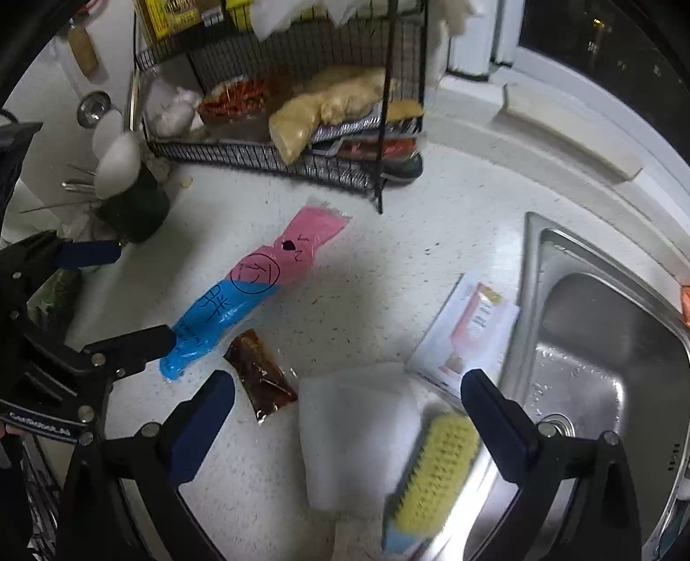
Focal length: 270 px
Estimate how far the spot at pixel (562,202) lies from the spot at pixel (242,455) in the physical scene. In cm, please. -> It comes to 44.9 centimeters.
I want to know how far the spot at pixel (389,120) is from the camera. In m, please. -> 0.248 meters from the camera.
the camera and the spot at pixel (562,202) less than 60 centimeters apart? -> yep
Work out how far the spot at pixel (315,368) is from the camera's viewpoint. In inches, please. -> It's about 7.9 inches away.
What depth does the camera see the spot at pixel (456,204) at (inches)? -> Looks like 10.3 inches.
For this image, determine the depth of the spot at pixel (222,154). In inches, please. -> The camera is 12.2 inches from the spot at pixel (222,154).
